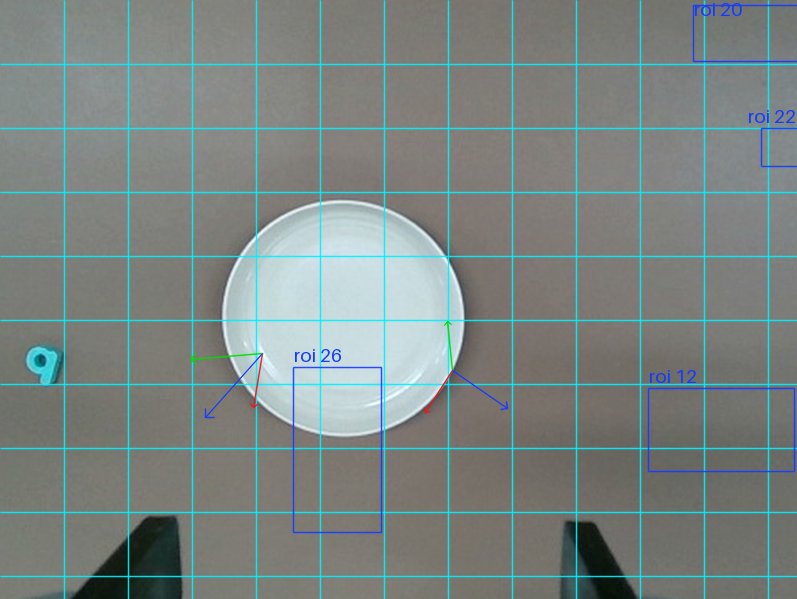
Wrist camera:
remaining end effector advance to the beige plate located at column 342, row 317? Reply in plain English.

Something like 15.5 inches.

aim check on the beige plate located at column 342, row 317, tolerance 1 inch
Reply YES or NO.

NO.

